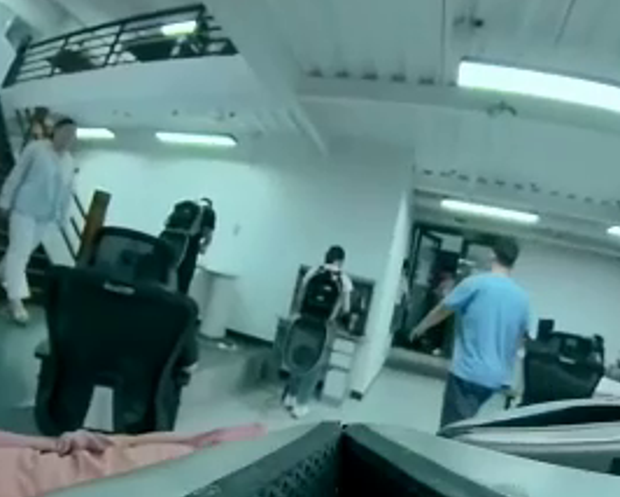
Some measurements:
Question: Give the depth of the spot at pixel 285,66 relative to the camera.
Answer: 259.2 centimeters.

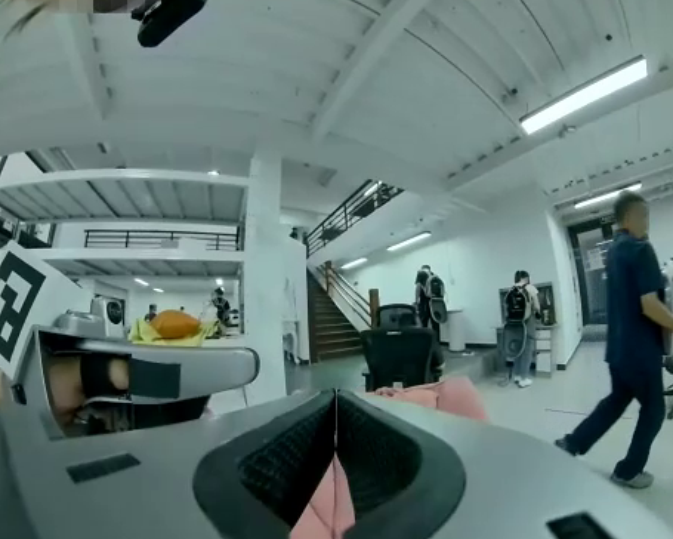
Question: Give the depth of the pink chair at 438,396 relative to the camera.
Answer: 65.4 centimeters.

